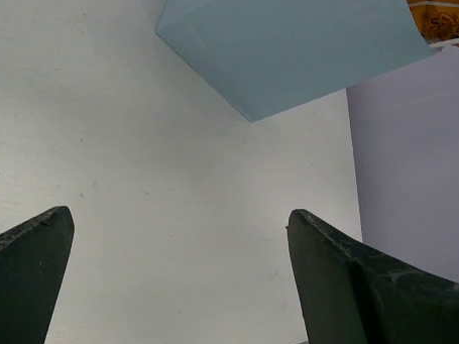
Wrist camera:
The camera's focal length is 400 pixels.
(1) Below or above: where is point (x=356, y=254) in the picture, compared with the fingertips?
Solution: below
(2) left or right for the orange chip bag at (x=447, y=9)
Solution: right
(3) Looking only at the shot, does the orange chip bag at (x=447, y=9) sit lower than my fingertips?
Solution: no
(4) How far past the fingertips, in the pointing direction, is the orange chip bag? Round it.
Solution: approximately 11 inches
